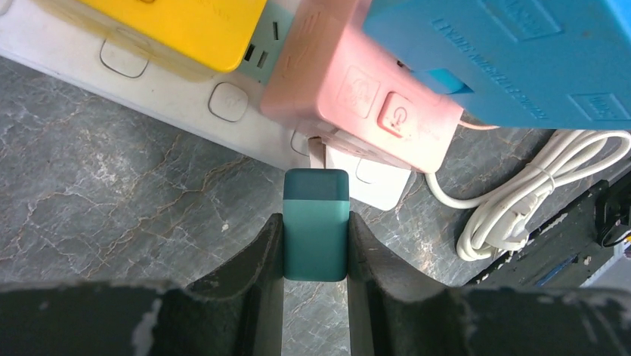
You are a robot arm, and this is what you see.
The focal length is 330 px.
- Quick one: depth of the spot at pixel column 496, row 307? (in centimeters)
= 3.3
- How much is the distance from the spot at pixel column 596, row 206 to the spot at pixel column 85, row 124? (in centimeters)
= 47.9
- Which is further into the scene, the spot at pixel column 549, row 32 or the spot at pixel column 224, row 97?
= spot at pixel column 224, row 97
- Estimate how far the spot at pixel column 549, row 32 lies from the spot at pixel column 224, row 97 in the physical scene. (in centimeters)
= 12.6
- Depth of the spot at pixel column 507, row 263 from the viewer? (in centimeters)
= 31.5
- What's the range from the camera to the spot at pixel column 596, row 206? (in centimeters)
= 36.3
- Tell me the distance between the camera and the spot at pixel column 289, row 237. (in centimeters)
= 12.6
